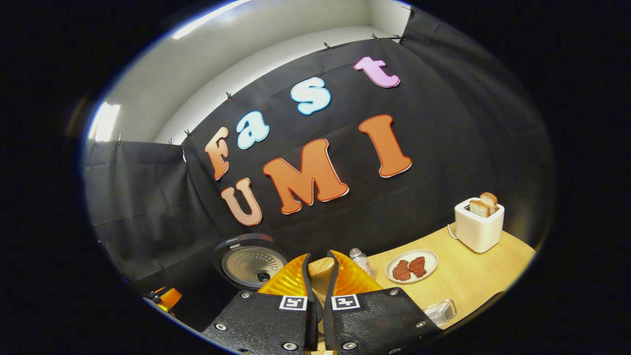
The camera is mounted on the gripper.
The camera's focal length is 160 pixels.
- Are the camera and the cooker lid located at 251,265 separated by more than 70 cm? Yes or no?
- no
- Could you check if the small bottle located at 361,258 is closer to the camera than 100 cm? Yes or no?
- yes
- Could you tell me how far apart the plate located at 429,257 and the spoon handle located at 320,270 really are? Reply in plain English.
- It comes to 58.3 cm.
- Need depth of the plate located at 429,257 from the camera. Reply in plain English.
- That's 40.5 cm.
